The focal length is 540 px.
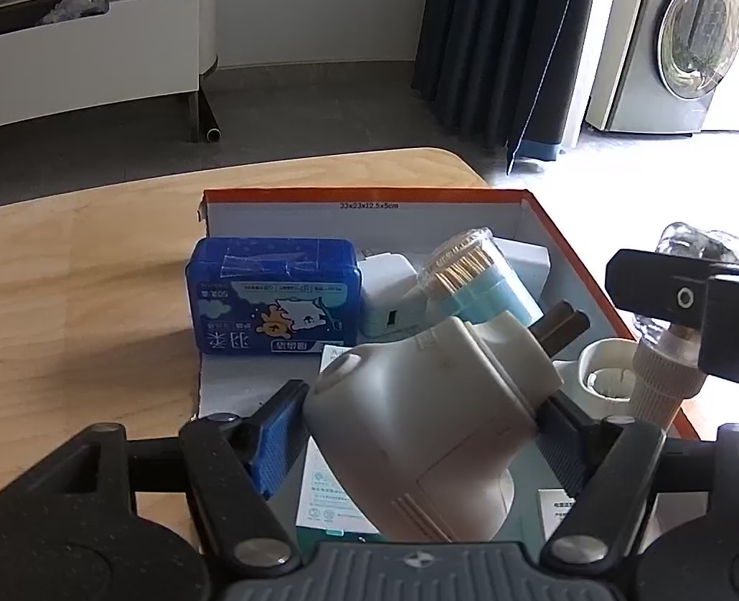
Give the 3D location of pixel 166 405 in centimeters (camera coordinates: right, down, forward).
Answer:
(-10.6, 5.5, 26.2)

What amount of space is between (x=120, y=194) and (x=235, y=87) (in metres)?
1.301

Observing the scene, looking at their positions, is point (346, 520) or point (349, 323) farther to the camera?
point (349, 323)

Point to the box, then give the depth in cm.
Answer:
(562, 256), 32.1 cm

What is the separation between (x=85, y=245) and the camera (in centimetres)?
35.1

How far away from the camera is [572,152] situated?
146.5 centimetres

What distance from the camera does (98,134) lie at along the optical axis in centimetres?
127.8

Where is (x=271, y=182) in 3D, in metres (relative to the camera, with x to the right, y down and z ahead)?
(-0.083, -0.098, 0.436)

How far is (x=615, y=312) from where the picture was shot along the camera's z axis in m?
0.276

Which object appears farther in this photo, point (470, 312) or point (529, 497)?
point (470, 312)

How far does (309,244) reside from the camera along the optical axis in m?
0.276

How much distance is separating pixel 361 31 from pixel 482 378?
5.542 feet

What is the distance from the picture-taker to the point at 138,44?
3.135 feet

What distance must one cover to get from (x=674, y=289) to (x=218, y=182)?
1.271 feet

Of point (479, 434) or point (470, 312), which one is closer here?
point (479, 434)

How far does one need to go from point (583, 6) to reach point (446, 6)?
0.452m

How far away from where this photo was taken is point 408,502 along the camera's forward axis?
0.119 metres

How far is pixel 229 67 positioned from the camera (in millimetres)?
1506
